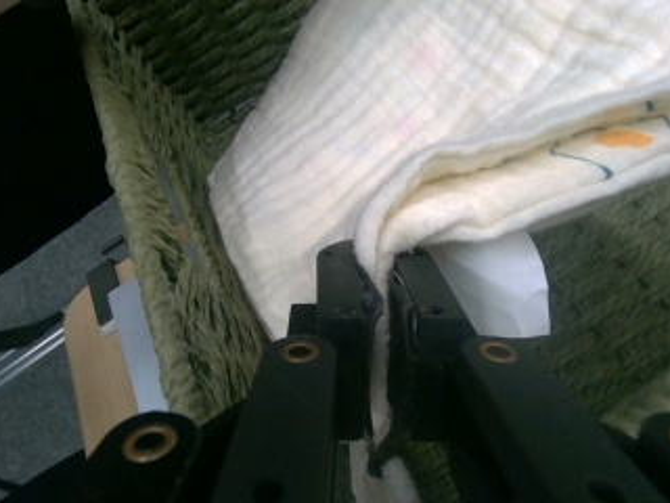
camera to the folded layers at 472,116 distance pls
Answer:
11.6 centimetres
Which object lies further away from the lens, point 662,116 or point 99,235?
Answer:
Point 99,235
Which is more close to camera, point 338,338 or point 329,34?
Answer:
Point 338,338
From the camera's point of view, is point 660,286 or point 143,227 farther away?
Answer:
Point 660,286
Under 12 centimetres from the camera, point 503,464?
Answer:
Yes
